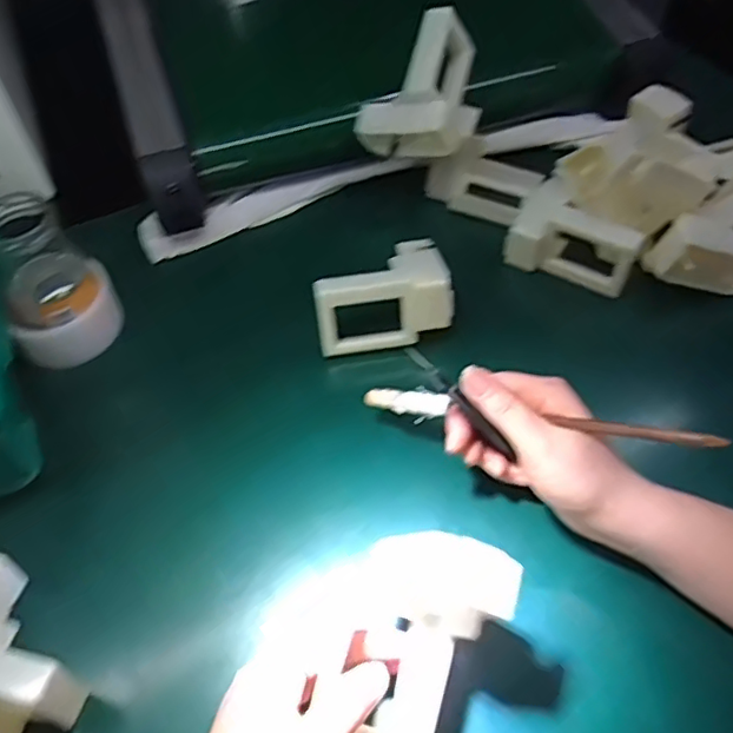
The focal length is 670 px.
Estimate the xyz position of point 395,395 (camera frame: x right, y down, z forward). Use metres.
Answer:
(0.019, 0.019, 0.447)

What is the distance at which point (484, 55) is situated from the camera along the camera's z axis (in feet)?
2.417

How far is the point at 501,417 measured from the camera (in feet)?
1.244

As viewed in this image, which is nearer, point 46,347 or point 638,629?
point 638,629

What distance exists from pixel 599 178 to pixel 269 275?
0.277 metres

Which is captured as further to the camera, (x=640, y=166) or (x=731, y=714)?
(x=640, y=166)

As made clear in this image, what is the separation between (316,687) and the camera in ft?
1.046

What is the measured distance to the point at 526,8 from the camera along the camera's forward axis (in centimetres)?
67.8

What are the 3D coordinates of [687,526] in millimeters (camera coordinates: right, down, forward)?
(176, 87, 371)

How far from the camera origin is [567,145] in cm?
64.0

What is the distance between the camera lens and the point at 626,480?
1.245ft

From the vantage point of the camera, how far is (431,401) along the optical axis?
0.430 meters

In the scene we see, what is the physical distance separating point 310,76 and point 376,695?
841 mm

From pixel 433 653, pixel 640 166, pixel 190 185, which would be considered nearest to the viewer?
pixel 433 653

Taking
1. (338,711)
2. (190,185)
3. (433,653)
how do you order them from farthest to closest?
(190,185), (433,653), (338,711)

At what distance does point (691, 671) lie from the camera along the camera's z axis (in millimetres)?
383

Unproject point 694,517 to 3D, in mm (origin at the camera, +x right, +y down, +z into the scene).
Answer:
(181, 83, 373)

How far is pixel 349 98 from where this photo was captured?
2.948 feet

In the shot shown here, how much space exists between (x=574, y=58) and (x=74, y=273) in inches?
20.00

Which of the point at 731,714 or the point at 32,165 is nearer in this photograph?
the point at 731,714

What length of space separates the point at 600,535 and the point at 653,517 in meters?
0.031

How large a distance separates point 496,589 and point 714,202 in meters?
0.430

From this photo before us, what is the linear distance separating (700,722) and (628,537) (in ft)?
0.341
